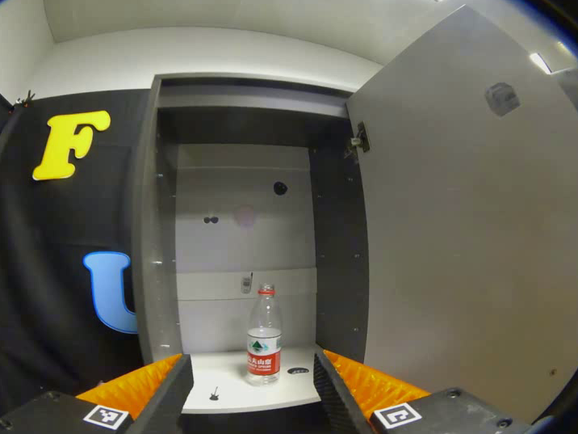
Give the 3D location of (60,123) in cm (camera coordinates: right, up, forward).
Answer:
(-80.5, 42.0, 60.3)

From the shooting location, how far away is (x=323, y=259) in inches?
23.57

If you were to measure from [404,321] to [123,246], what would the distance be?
29.00 inches

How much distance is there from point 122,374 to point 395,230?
89.2 cm

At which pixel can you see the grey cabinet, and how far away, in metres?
(157,263), 0.355 metres

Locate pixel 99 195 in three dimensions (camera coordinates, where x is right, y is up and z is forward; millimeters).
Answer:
(-580, 89, 643)

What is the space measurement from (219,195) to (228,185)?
0.037 meters

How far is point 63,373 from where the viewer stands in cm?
45.5

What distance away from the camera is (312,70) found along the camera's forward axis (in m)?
1.138

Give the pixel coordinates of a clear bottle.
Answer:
(263, 339)

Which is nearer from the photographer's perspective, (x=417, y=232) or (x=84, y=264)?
(x=417, y=232)

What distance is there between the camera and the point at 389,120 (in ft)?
1.137

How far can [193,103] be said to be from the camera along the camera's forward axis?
0.365 meters

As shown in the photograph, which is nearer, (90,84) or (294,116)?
(294,116)

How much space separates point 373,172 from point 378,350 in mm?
323

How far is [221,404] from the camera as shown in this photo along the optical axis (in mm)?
302

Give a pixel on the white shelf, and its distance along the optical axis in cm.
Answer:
[229,392], 34.8 cm

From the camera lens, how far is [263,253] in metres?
0.604

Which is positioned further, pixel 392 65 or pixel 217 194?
pixel 217 194

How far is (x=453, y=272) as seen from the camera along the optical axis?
24.7 cm
